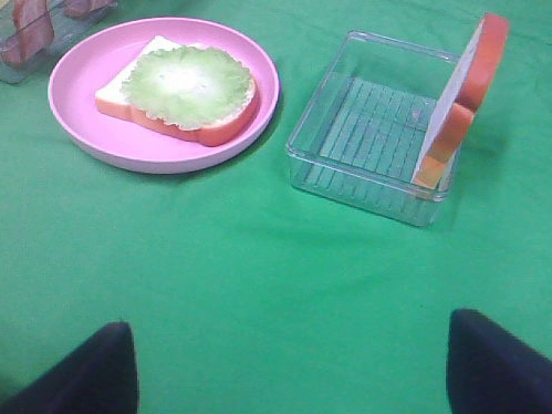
[request] So how far away from us is pixel (250, 211) in this picture?
[reply] about 0.451 meters
[request] So how far away from us is pixel (230, 219) in this picture?
[reply] about 0.444 meters
[request] So how far away from us is pixel (476, 173) in this picture?
[reply] about 0.494 meters
[request] So how far away from us is pixel (84, 72) in this picture?
[reply] about 0.538 meters
